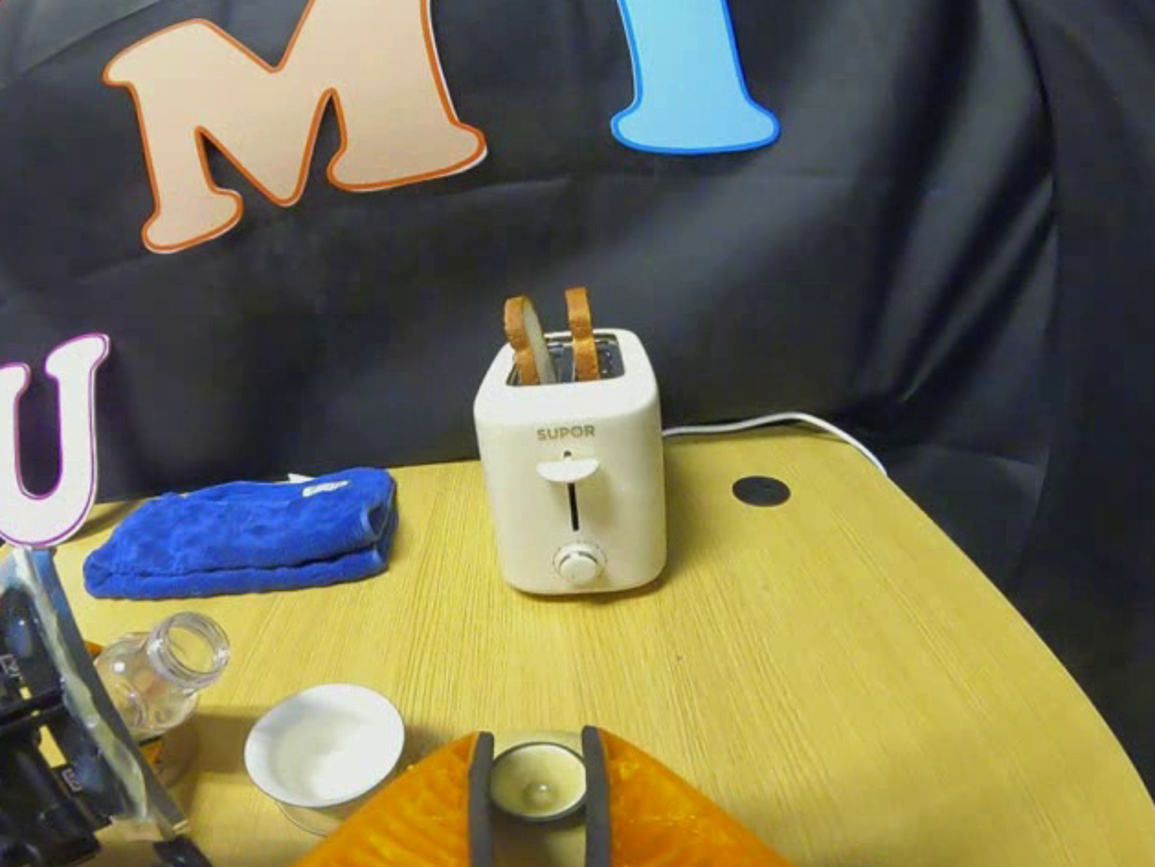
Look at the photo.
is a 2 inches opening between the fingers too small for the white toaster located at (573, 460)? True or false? True.
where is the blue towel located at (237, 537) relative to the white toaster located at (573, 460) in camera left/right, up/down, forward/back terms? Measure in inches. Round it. Left: 12 inches; down: 3 inches; forward: 6 inches.
